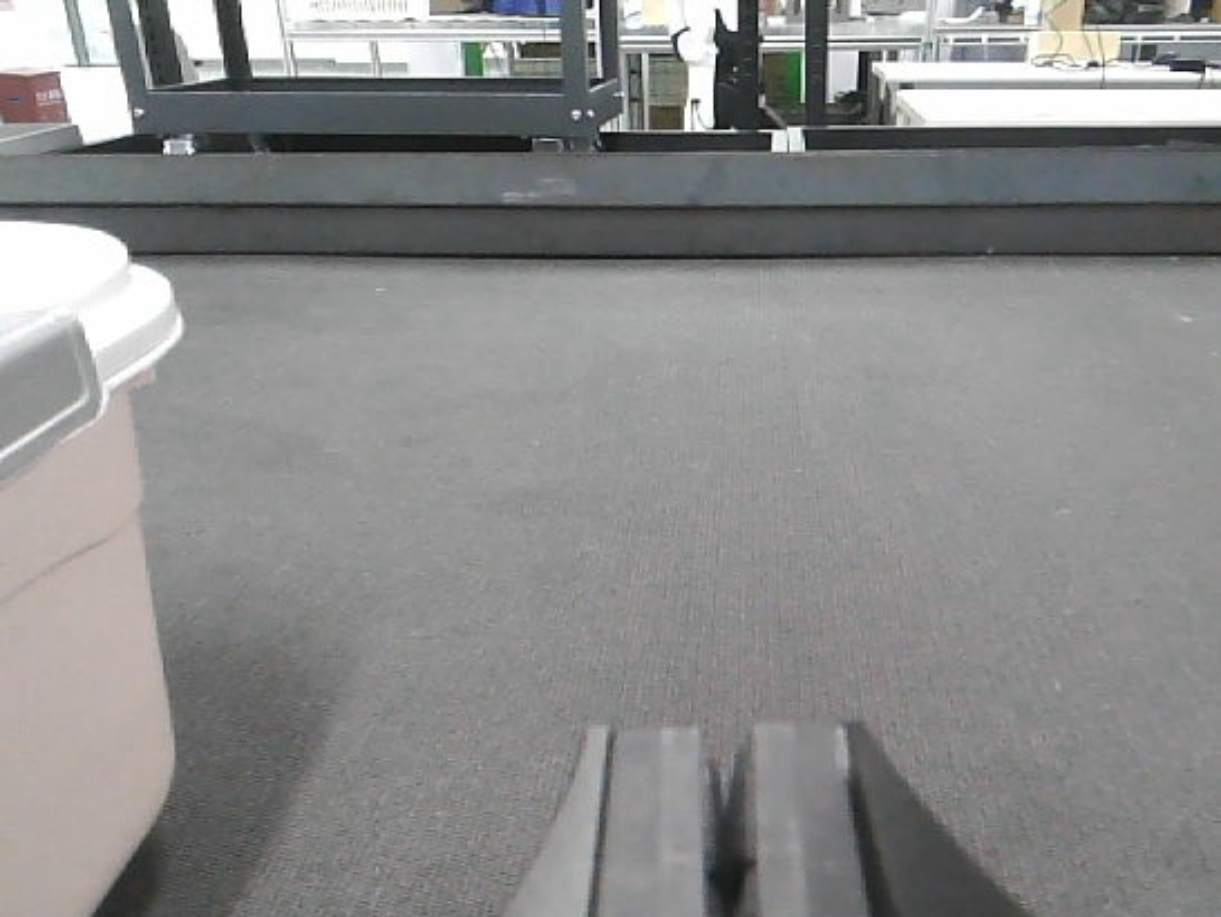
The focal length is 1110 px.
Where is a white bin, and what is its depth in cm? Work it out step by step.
Location: (86, 291)
Endpoints: (90, 231), (90, 913)
Span in the image = 913 - 231 = 682 px
Real span: about 18.0 cm
Distance from the camera = focal length * real span / span in the image = 1110 * 18.0 / 682 = 29.3 cm
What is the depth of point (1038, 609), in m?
0.422
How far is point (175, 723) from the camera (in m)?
0.363
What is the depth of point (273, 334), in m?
0.743
